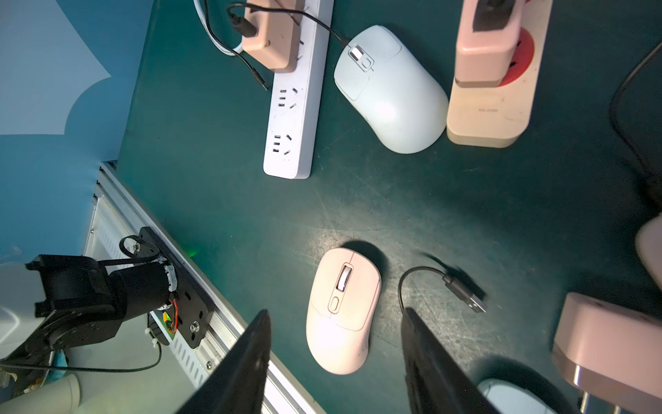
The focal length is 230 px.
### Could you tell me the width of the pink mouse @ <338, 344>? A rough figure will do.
Roughly 56mm.

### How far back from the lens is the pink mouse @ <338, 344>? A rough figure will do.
Roughly 190mm.

